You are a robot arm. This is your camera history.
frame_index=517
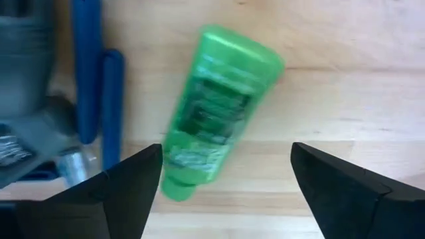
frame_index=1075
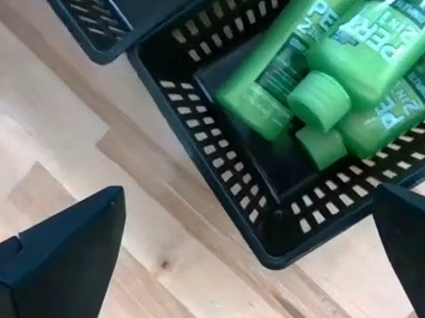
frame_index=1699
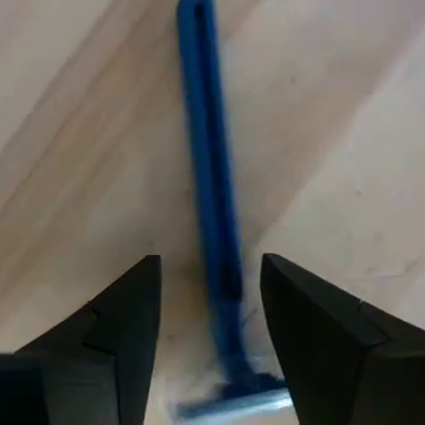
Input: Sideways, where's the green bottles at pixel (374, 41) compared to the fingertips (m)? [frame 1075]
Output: Probably 0.048 meters right.
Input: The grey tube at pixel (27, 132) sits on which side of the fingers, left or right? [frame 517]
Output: Left, judging by the image.
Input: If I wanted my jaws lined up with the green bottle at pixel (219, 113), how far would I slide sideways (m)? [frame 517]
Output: Around 0.007 meters left.
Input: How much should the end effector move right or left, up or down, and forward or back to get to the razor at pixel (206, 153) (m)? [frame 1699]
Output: Shift 0.004 meters left, 0.034 meters up and 0.007 meters forward.
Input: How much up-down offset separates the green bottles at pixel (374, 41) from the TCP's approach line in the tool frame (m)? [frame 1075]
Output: Go 0.040 meters up.
